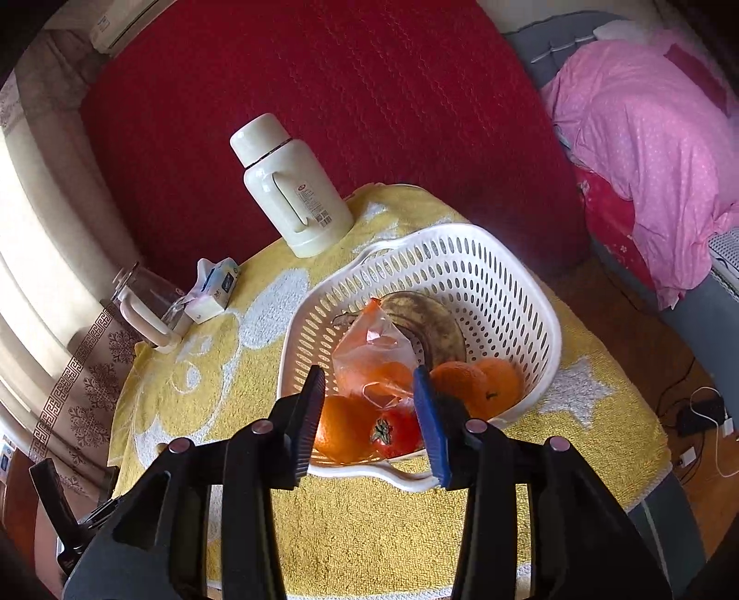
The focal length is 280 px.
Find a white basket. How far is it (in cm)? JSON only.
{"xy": [455, 263], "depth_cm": 22.0}
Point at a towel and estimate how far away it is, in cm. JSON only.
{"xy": [360, 536], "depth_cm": 13.9}
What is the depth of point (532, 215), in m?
0.906
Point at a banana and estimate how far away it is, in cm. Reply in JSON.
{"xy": [419, 315], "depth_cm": 20.9}
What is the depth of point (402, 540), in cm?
12.6
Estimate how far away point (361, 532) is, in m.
0.141
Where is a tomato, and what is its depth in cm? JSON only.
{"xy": [396, 436], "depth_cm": 12.8}
